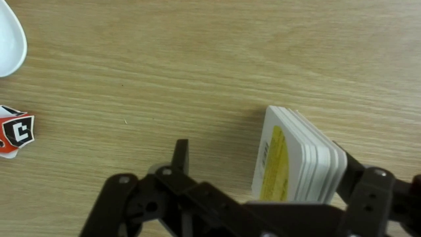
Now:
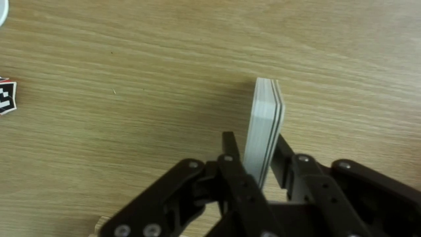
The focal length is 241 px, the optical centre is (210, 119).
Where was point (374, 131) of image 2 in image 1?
[387, 154]
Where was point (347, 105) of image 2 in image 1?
[358, 129]
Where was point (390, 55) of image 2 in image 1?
[399, 79]
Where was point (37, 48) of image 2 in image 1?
[53, 83]
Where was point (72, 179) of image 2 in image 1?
[86, 205]
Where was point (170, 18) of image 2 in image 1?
[177, 51]
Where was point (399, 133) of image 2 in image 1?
[414, 156]
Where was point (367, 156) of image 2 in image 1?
hidden
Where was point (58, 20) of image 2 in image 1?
[72, 57]
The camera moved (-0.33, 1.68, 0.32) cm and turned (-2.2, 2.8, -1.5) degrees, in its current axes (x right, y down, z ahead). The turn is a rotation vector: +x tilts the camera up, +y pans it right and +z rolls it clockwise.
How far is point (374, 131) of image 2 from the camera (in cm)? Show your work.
Same point in image 1: (387, 154)
Lens distortion: small
Without the rotation = (387, 154) rotated by (2.2, -2.8, 1.5) degrees = (368, 148)
Disparity in y = 148 - 131 = 17 px
Pixels from centre = 148 - 119 = 29 px
Depth = (focal length × move down - pixels from centre × move ahead) / disparity = (241 × 1.68 - 29 × 0.32) / 17 = (404.88 - 9.28) / 17 = 395.6 / 17 = 23.3 cm
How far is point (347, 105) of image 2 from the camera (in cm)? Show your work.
Same point in image 1: (358, 129)
Lens distortion: small
Without the rotation = (358, 129) rotated by (2.2, -2.8, 1.5) degrees = (342, 123)
Disparity in y = 123 - 105 = 18 px
Pixels from centre = 123 - 119 = 4 px
Depth = (focal length × move down - pixels from centre × move ahead) / disparity = (241 × 1.68 - 4 × 0.32) / 18 = (404.88 - 1.28) / 18 = 403.6 / 18 = 22.4 cm
